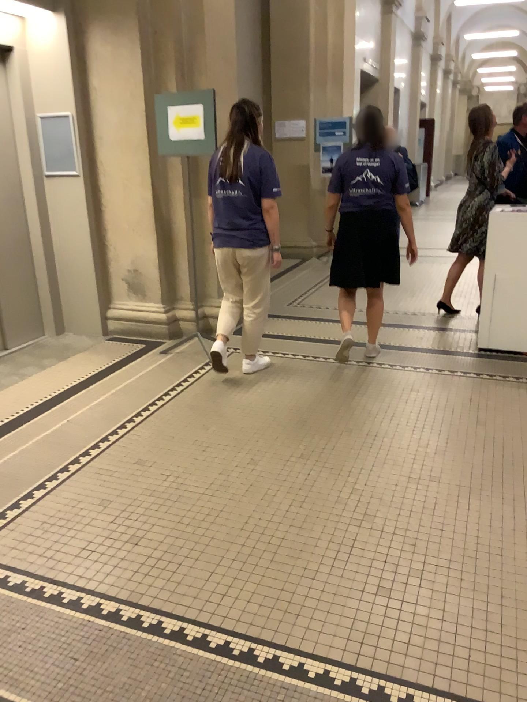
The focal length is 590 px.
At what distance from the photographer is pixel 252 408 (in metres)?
3.46

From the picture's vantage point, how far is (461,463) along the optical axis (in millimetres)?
2797

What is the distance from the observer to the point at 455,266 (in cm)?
480

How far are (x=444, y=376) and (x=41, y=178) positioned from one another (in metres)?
3.38

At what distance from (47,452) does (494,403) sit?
253 centimetres

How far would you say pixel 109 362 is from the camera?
168 inches

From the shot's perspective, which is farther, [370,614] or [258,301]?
[258,301]

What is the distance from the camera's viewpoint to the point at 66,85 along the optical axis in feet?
14.5

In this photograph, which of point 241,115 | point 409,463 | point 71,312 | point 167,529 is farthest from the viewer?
point 71,312

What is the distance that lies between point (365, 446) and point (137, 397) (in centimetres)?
148

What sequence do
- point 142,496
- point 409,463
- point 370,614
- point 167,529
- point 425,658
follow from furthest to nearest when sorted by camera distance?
1. point 409,463
2. point 142,496
3. point 167,529
4. point 370,614
5. point 425,658

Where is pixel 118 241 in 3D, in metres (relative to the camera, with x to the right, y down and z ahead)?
(-1.17, -0.83, 4.75)

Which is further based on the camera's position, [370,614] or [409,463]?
[409,463]

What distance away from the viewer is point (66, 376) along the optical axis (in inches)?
160

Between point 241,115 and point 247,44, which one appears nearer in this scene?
point 241,115

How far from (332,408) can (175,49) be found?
2.88 m

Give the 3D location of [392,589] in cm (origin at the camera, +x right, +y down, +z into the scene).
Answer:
(44, 84, 200)

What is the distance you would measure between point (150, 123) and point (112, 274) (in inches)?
49.0

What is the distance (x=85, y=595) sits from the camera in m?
2.02

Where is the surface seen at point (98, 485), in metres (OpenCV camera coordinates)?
(-0.75, 0.65, 2.68)

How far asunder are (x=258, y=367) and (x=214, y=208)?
1128mm

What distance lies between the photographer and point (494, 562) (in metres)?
2.12

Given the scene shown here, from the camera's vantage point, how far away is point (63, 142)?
14.9 ft
